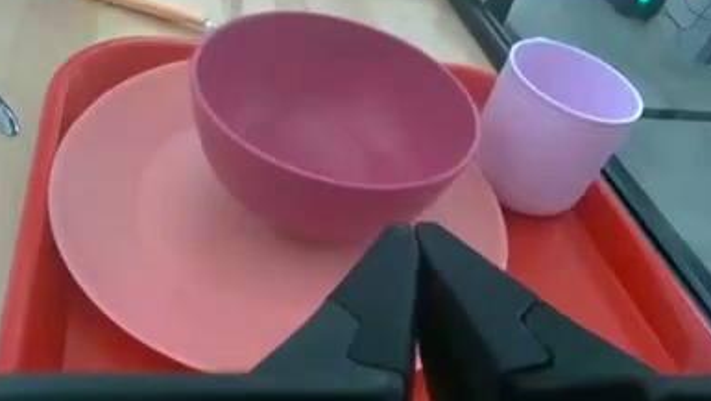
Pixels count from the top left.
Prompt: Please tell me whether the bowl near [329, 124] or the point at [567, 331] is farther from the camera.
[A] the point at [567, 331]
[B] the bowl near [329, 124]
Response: [B]

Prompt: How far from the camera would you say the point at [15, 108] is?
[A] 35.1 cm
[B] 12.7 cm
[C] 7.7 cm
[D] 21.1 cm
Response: [A]

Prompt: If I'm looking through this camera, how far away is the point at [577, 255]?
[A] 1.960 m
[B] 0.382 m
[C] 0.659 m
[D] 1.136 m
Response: [B]

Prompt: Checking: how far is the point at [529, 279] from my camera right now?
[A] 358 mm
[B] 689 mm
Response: [A]

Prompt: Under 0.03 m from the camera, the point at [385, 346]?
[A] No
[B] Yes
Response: [A]

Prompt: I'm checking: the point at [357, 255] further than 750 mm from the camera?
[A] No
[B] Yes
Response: [A]

